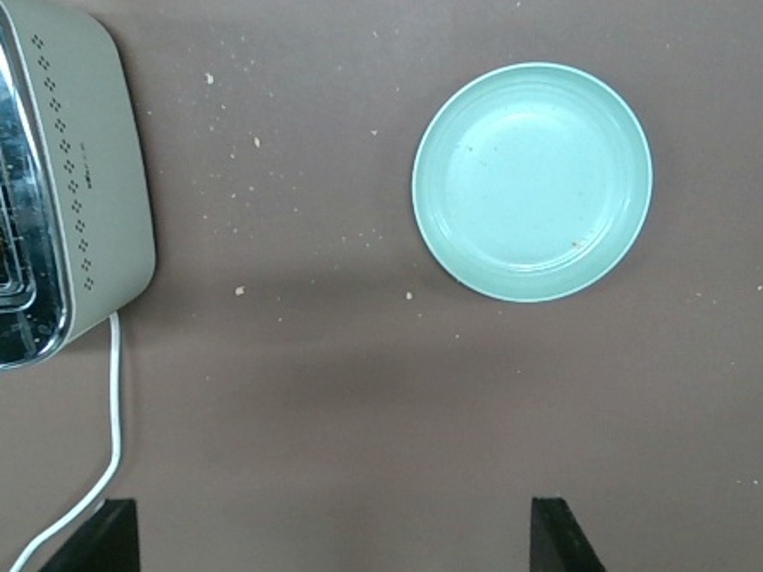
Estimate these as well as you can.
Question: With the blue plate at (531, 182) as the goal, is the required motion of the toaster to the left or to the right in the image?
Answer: Right.

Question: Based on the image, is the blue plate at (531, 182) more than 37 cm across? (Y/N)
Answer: N.

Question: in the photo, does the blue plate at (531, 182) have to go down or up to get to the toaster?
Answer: Up.

